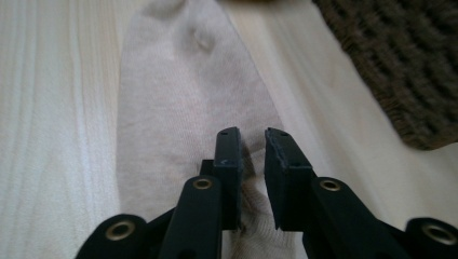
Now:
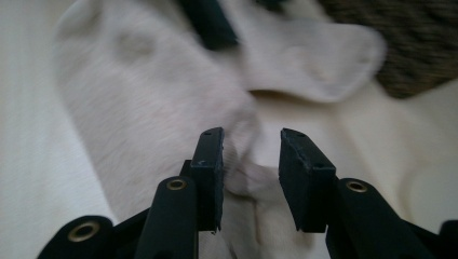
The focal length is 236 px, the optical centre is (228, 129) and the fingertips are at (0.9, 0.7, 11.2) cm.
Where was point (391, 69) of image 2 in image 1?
[410, 119]
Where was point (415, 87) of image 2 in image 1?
[435, 142]
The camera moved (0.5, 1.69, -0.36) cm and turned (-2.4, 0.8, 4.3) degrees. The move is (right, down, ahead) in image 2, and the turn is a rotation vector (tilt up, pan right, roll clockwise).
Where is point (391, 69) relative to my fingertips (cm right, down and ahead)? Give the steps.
In image 1: (410, 119)
Lens distortion: small
Without the rotation = (410, 119) rotated by (2.4, -0.8, -4.3) degrees = (404, 96)
Parallax in y = 96 − 69 = 27 px
Pixels from centre = 96 − 129 = -33 px
Depth = (focal length × move down − pixels from centre × move ahead) ÷ parallax = (236 × 1.69 − (-33) × (-0.36)) ÷ 27 = (398.84 − 11.88) ÷ 27 = 386.96 ÷ 27 = 14.3 cm
Right of the camera = (x − centre x) × depth ÷ focal length = (391 − 228) × 14.3 ÷ 236 = 9.9 cm
Down from the camera = (y − centre y) × depth ÷ focal length = (69 − 129) × 14.3 ÷ 236 = -3.6 cm
Offset = (right, down, depth) − fingertips = (9.9, -3.6, 14.3) − (0.9, 0.7, 11.2) = (9.0, -4.3, 3.1) cm
If I closed now, would that point be between the fingertips? no
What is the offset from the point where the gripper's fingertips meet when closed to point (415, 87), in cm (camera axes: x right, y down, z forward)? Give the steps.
In image 1: (435, 142)
Lens distortion: small
Without the rotation = (435, 142) rotated by (2.4, -0.8, -4.3) degrees = (429, 117)
Parallax in y = 117 − 87 = 30 px
Pixels from centre = 117 − 129 = -12 px
Depth = (focal length × move down − pixels from centre × move ahead) ÷ parallax = (236 × 1.69 − (-12) × (-0.36)) ÷ 30 = (398.84 − 4.32) ÷ 30 = 394.52 ÷ 30 = 13.2 cm
Right of the camera = (x − centre x) × depth ÷ focal length = (415 − 228) × 13.2 ÷ 236 = 10.5 cm
Down from the camera = (y − centre y) × depth ÷ focal length = (87 − 129) × 13.2 ÷ 236 = -2.3 cm
Offset = (right, down, depth) − fingertips = (10.5, -2.3, 13.2) − (0.9, 0.7, 11.2) = (9.6, -3.0, 2.0) cm
If I closed now, would that point be between the fingertips? no
